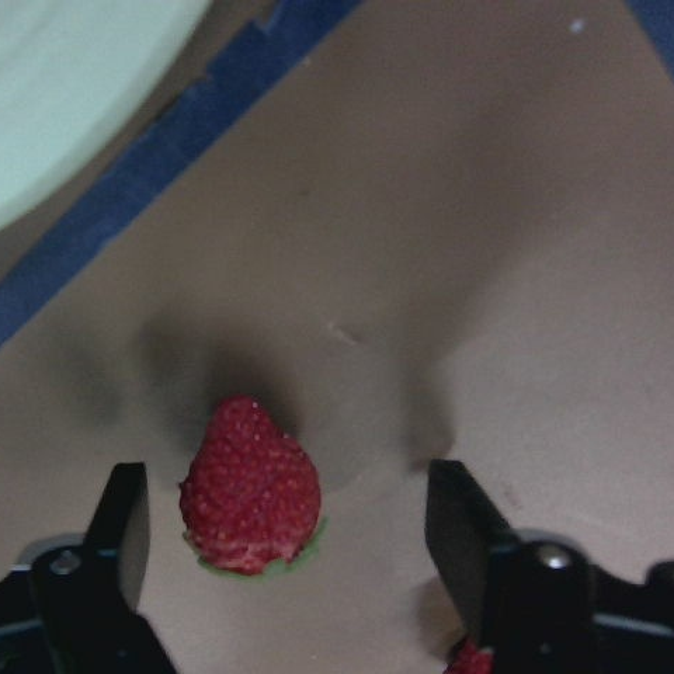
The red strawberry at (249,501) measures 1.1 inches across.
